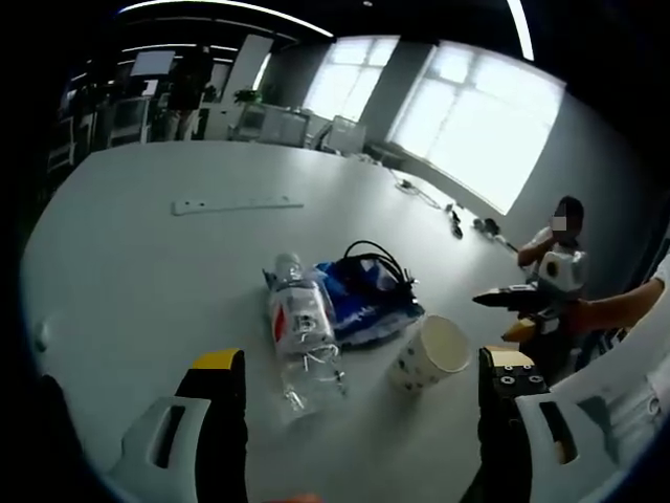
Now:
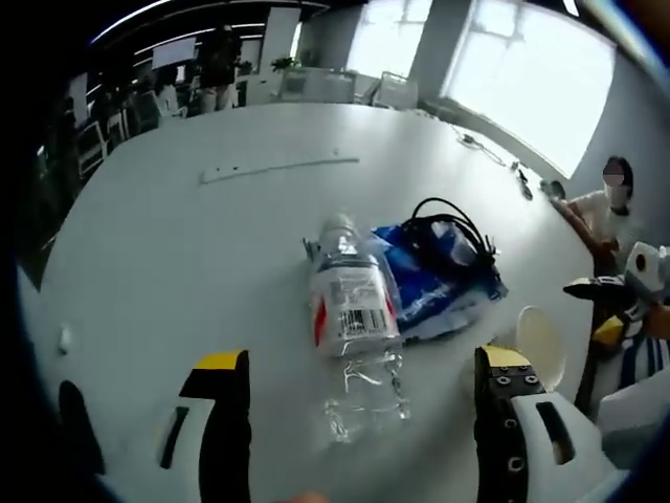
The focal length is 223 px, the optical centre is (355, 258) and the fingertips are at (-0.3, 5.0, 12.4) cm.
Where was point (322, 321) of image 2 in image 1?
[282, 322]
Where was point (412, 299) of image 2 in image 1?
[344, 316]
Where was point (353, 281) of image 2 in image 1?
[302, 297]
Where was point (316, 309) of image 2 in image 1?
[276, 316]
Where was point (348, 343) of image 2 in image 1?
[305, 335]
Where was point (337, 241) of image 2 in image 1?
[289, 270]
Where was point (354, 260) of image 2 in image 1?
[302, 283]
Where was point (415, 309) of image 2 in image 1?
[346, 323]
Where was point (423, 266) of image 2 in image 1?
[353, 292]
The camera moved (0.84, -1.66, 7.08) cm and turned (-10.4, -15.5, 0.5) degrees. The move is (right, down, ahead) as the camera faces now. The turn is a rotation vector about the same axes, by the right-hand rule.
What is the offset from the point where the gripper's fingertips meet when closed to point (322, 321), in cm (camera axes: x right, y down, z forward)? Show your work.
In image 1: (282, 322)
Lens distortion: too large to triangulate
Depth ≈ 13.0 cm
Right of the camera = (x − centre x) × depth / focal length = (322 − 355) × 13.0 / 223 = -1.9 cm
Down from the camera = (y − centre y) × depth / focal length = (321 − 258) × 13.0 / 223 = 3.7 cm
From the fingertips = (right, down, depth) − fingertips = (-1.9, 3.7, 13.0) − (-0.3, 5.0, 12.4) = (-1.6, -1.3, 0.6) cm
If I closed now, would that point be between the fingertips? maybe
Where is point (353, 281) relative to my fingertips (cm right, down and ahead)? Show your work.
In image 1: (302, 297)
Lens distortion: small
With the camera's turn undone = (302, 297) rotated by (10.4, 15.5, -0.5) degrees = (364, 256)
Parallax in y = 256 − 281 = -25 px
Pixels from centre = 256 − 258 = -2 px
Depth = (focal length × move down − pixels from centre × move ahead) / parallax = (223 × (-1.66) − (-2) × 7.08) / (-25) = (-370.18 − (-14.16)) / (-25) = -356.02 / (-25) = 14.2 cm
Right of the camera = (x − centre x) × depth / focal length = (353 − 355) × 14.2 / 223 = -0.1 cm
Down from the camera = (y − centre y) × depth / focal length = (281 − 258) × 14.2 / 223 = 1.5 cm
From the fingertips = (right, down, depth) − fingertips = (-0.1, 1.5, 14.2) − (-0.3, 5.0, 12.4) = (0.2, -3.5, 1.8) cm
If I closed now, would that point be between the fingertips? no
